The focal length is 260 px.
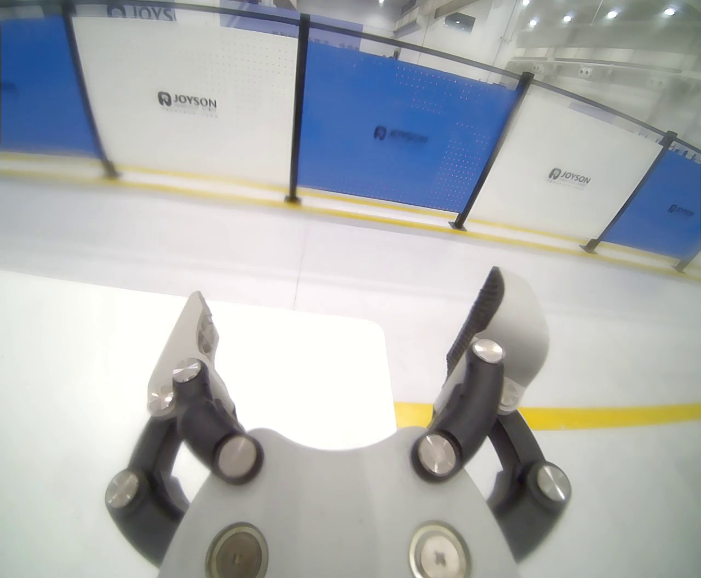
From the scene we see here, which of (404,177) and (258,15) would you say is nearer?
(258,15)

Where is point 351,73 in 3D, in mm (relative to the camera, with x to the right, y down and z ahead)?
(6, -1264, 1617)

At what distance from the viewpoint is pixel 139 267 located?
131.0 centimetres

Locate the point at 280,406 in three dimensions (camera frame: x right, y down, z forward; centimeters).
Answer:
(-9.6, 18.0, 34.9)

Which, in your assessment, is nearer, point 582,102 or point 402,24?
point 402,24

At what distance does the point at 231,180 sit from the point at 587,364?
8.512 feet

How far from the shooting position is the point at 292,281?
142.7 cm

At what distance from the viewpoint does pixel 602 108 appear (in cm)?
176.9

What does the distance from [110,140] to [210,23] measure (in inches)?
43.48

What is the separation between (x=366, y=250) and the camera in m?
1.750

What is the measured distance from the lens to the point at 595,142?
6.304ft

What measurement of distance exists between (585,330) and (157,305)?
2089mm

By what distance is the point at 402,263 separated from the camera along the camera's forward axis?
171.6 centimetres

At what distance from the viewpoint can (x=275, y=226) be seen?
1761mm

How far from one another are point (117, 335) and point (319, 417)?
327 mm

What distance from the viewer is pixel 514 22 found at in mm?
1557

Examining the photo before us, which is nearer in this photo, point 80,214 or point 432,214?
point 80,214

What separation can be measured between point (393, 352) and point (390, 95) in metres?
1.613

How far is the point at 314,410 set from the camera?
35.4 cm

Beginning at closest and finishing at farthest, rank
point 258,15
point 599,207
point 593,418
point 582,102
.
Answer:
point 593,418
point 258,15
point 582,102
point 599,207

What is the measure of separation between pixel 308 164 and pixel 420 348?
1508 mm

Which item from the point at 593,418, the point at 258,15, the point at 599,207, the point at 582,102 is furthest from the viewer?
the point at 599,207

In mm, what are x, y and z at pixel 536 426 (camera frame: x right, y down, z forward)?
(774, 639, 1048)
